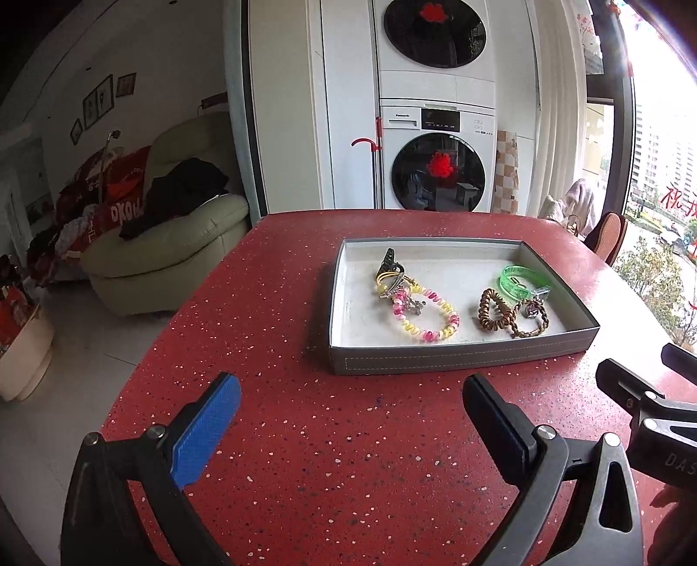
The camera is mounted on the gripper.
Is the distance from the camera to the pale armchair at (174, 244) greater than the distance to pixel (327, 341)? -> yep
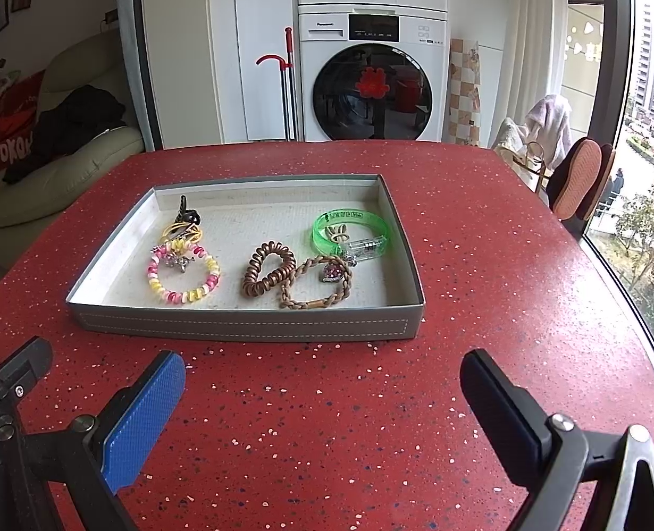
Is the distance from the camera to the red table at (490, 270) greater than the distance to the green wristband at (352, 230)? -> nope
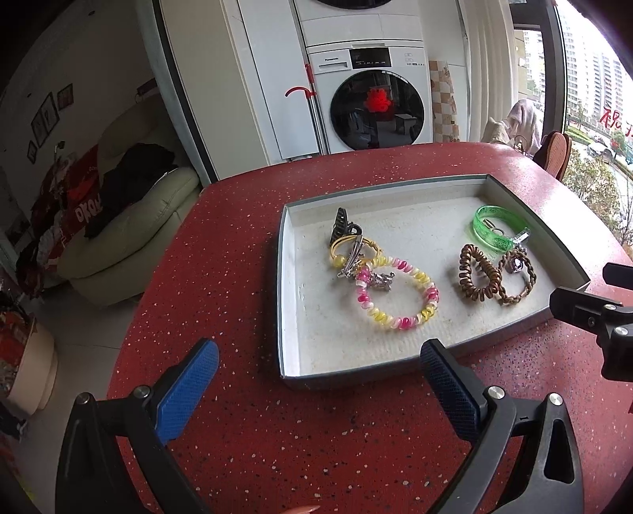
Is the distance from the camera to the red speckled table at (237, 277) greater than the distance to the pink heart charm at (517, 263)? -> yep
